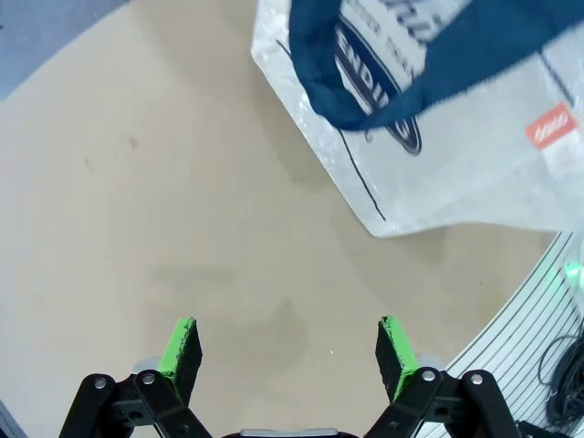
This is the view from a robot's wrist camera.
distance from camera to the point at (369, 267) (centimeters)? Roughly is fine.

33 cm

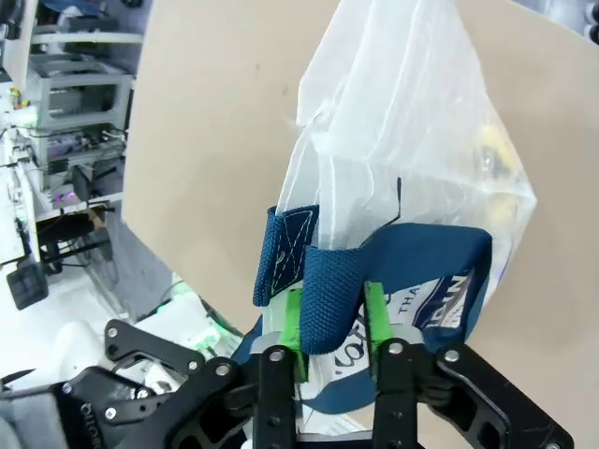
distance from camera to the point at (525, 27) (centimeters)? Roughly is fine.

23 cm

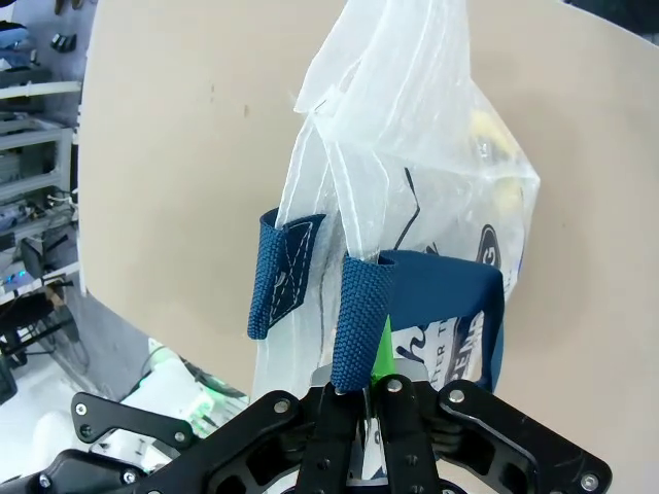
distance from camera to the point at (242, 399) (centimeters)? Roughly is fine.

75 cm

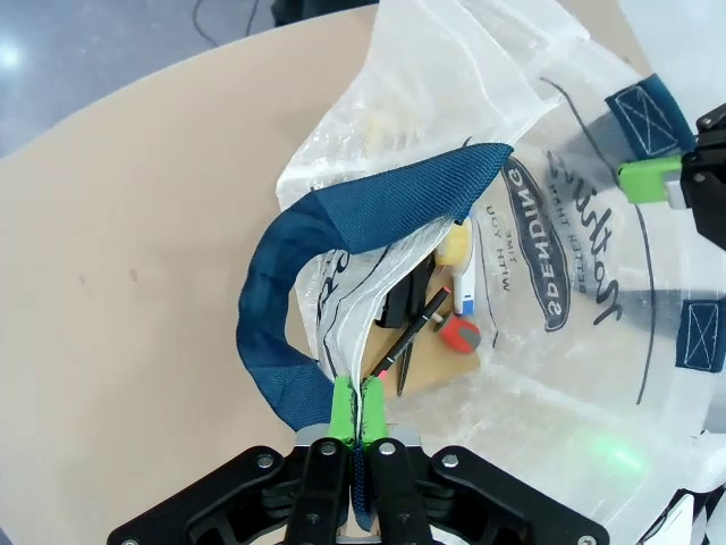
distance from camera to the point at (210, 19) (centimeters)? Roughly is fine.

114 cm

